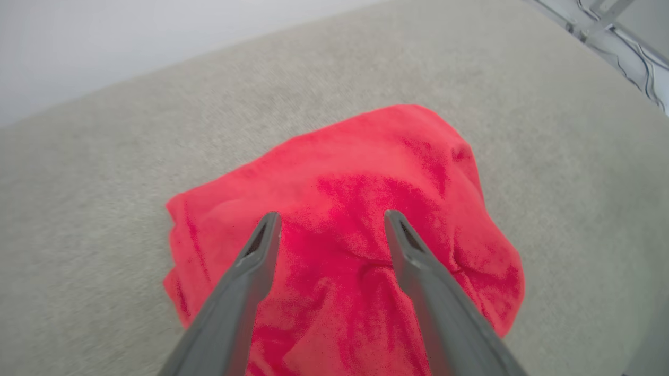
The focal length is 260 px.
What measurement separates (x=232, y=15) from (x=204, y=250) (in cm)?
38.5

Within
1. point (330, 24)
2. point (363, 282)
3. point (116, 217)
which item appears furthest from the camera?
point (330, 24)

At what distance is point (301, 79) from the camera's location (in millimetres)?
268

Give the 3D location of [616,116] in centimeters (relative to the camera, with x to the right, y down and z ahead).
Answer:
(36.2, -9.1, 31.2)

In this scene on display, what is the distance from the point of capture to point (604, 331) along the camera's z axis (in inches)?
8.18

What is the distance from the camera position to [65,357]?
0.15 meters

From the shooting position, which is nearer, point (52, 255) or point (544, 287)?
point (52, 255)

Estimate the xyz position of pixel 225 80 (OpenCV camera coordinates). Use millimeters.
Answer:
(-111, -109, 260)

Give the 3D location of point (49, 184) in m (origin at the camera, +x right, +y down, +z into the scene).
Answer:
(-0.228, -0.002, 0.196)

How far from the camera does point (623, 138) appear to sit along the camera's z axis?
29.6cm

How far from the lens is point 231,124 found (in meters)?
0.23

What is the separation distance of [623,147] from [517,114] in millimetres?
149

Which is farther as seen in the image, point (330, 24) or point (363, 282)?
point (330, 24)

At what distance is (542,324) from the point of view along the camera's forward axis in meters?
0.20

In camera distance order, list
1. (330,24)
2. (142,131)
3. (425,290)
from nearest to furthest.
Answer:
1. (425,290)
2. (142,131)
3. (330,24)

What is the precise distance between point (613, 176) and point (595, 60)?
0.22 meters

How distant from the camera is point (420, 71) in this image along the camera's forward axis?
289 millimetres

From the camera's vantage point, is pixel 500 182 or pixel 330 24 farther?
pixel 330 24

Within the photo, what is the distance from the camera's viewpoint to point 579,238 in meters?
0.23

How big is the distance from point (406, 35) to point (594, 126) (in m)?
0.25

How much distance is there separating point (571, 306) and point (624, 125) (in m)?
0.27

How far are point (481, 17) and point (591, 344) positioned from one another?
16.37 inches

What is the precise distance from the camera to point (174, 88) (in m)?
0.25
